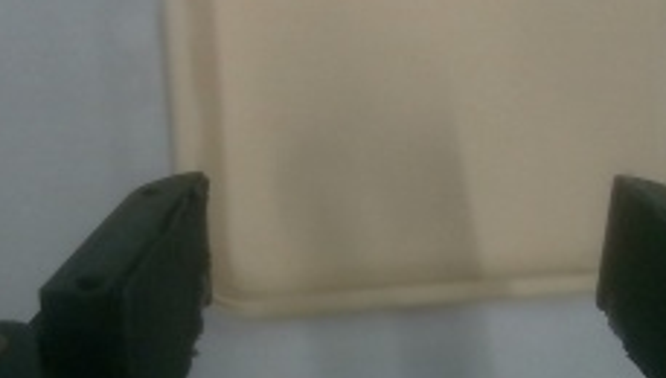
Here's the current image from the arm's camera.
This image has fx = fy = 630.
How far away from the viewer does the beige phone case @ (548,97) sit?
146 millimetres
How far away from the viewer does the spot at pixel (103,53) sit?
137 millimetres
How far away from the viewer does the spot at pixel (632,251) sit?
91 millimetres
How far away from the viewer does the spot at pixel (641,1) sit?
147 millimetres
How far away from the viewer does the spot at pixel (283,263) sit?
143 millimetres
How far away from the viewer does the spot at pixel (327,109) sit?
141 millimetres
